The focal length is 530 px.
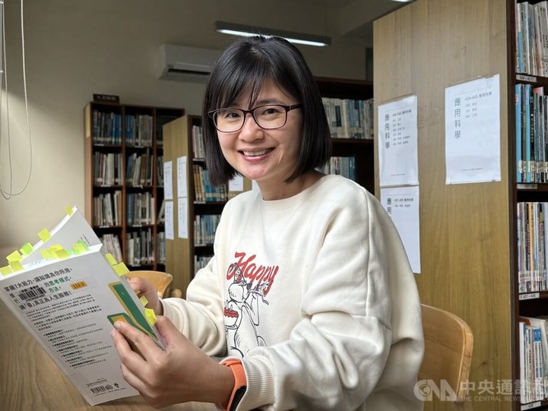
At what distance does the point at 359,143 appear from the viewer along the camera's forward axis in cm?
401

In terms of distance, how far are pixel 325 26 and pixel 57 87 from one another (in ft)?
12.2

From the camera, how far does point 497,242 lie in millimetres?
1951

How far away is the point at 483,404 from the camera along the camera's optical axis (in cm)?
198

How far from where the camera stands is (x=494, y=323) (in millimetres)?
1956

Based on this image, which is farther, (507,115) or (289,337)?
(507,115)

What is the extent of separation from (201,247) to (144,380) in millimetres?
4443

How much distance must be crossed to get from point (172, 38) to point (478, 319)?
554 centimetres

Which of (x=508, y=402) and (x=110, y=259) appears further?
(x=508, y=402)

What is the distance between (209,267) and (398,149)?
1.37m

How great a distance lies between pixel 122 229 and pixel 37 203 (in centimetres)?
96

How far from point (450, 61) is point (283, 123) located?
4.61ft

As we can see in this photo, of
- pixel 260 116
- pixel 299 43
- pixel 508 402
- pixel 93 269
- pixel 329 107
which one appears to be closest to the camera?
pixel 93 269

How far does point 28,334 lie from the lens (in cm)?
124

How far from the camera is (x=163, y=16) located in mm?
6477

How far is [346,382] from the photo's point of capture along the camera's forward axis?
83cm

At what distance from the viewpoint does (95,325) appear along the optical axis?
718 mm

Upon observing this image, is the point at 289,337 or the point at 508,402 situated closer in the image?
the point at 289,337

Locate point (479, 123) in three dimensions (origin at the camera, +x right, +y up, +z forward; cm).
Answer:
(79, 32, 201)

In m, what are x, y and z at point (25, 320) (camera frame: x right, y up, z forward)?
(-0.35, -0.16, 0.74)

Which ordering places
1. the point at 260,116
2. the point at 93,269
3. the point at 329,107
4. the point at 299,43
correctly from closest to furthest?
the point at 93,269 < the point at 260,116 < the point at 329,107 < the point at 299,43

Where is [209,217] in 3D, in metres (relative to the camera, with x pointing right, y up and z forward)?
(-0.61, -0.11, 4.94)

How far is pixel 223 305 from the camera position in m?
1.25
